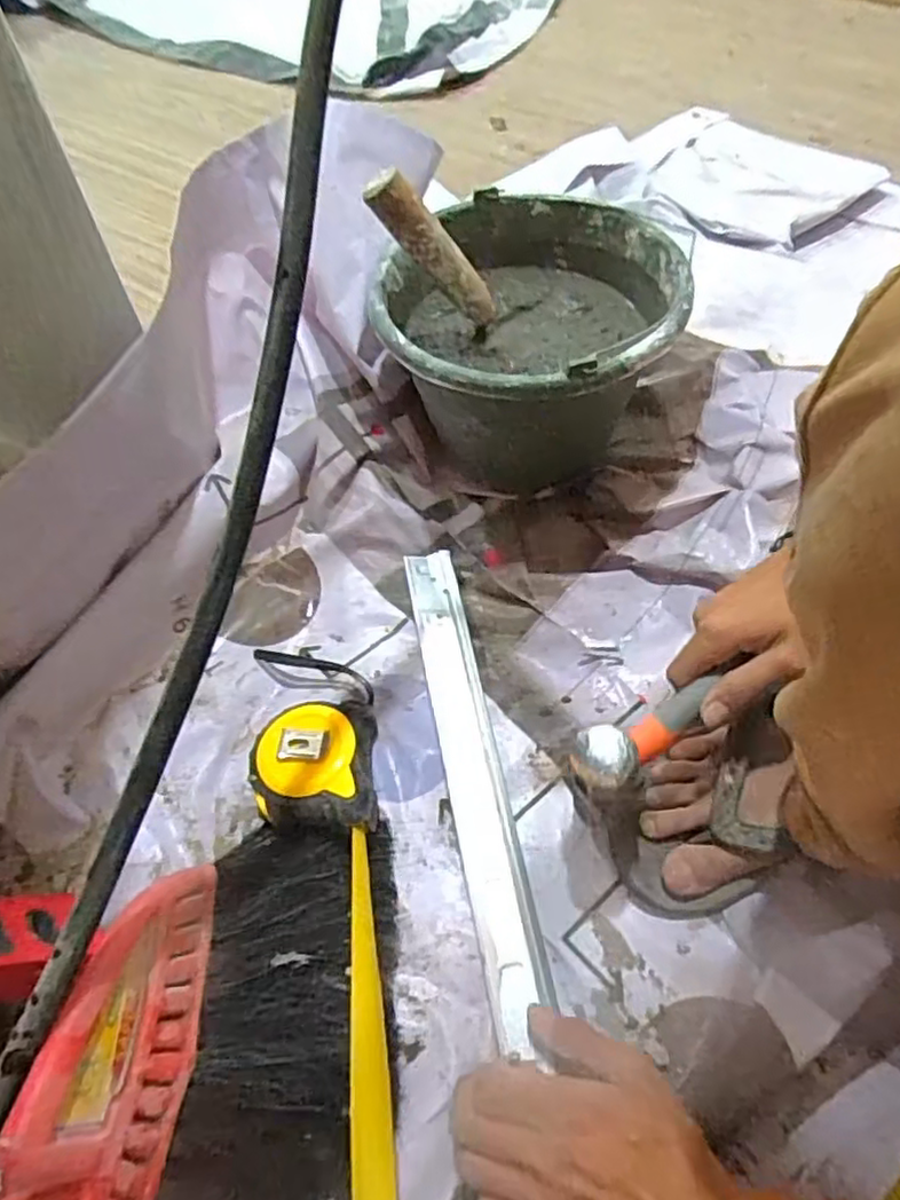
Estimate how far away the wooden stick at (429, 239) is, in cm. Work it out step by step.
Opposite edges: (375, 179), (491, 323)
True span ≈ 14.1 cm
Span in the image = √((491 - 375)² + (323 - 179)²) = 185 px
Focal length ≈ 760 px
Distance from the camera = focal length · true span / span in the image = 760 · 14.1 / 185 = 57.9 cm
